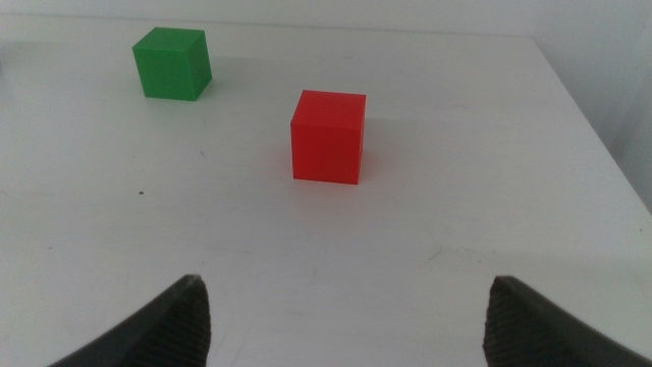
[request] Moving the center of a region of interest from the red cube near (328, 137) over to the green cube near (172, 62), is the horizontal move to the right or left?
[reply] Left
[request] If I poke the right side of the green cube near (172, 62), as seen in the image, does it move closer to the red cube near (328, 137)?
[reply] No
